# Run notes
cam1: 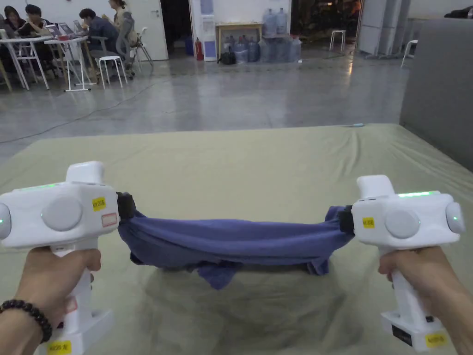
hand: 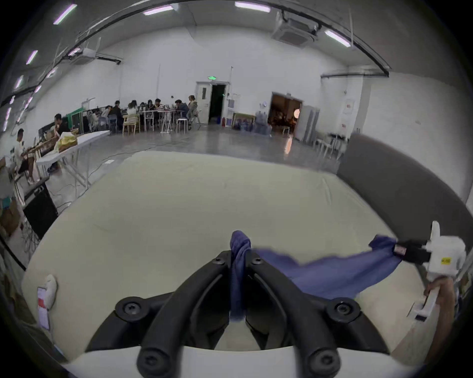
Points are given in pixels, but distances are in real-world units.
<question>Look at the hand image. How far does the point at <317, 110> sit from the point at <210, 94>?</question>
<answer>16.7 feet.</answer>
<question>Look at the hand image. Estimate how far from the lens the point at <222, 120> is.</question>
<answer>21.0 feet.</answer>
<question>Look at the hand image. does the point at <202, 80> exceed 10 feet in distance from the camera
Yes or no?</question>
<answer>Yes.</answer>
